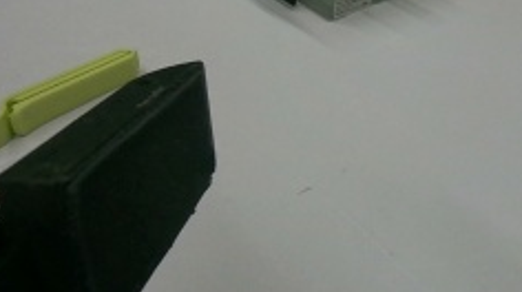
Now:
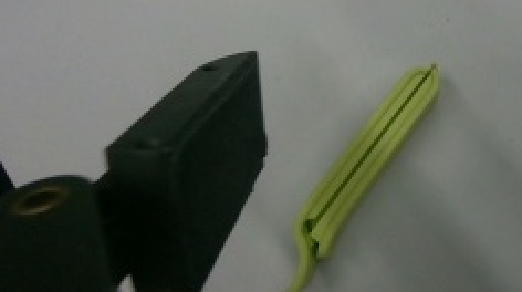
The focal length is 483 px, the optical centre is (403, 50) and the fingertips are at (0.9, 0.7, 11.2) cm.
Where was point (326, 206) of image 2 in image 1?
[29, 96]
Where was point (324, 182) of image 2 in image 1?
[35, 84]
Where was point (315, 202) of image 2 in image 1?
[23, 93]
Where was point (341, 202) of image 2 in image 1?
[42, 93]
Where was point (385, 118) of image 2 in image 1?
[92, 62]
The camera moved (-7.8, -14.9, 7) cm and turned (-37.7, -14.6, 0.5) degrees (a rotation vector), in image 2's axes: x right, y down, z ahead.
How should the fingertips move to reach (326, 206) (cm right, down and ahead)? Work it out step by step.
In image 1: (29, 96)
Lens distortion: small
Without the rotation = (29, 96) rotated by (37.7, 14.6, -0.5) degrees = (157, -233)
Disparity in y = -233 − 206 = -439 px
Pixels from centre = -233 − 50 = -283 px
Depth = (focal length × move down − pixels from centre × move ahead) / disparity = (483 × (-14.9) − (-283) × 7) / (-439) = (-7196.7 − (-1981)) / (-439) = -5215.7 / (-439) = 11.9 cm
Right of the camera = (x − centre x) × depth / focal length = (326 − 403) × 11.9 / 483 = -1.9 cm
Down from the camera = (y − centre y) × depth / focal length = (206 − 50) × 11.9 / 483 = 3.8 cm
From the fingertips = (right, down, depth) − fingertips = (-1.9, 3.8, 11.9) − (0.9, 0.7, 11.2) = (-2.8, 3.1, 0.7) cm
Between the fingers? no
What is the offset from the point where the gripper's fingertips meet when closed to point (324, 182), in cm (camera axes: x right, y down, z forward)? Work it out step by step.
In image 1: (35, 84)
Lens distortion: small
Without the rotation = (35, 84) rotated by (37.7, 14.6, -0.5) degrees = (157, -247)
Disparity in y = -247 − 182 = -429 px
Pixels from centre = -247 − 50 = -297 px
Depth = (focal length × move down − pixels from centre × move ahead) / disparity = (483 × (-14.9) − (-297) × 7) / (-429) = (-7196.7 − (-2079)) / (-429) = -5117.7 / (-429) = 11.9 cm
Right of the camera = (x − centre x) × depth / focal length = (324 − 403) × 11.9 / 483 = -1.9 cm
Down from the camera = (y − centre y) × depth / focal length = (182 − 50) × 11.9 / 483 = 3.3 cm
From the fingertips = (right, down, depth) − fingertips = (-1.9, 3.3, 11.9) − (0.9, 0.7, 11.2) = (-2.8, 2.6, 0.7) cm
Between the fingers? no
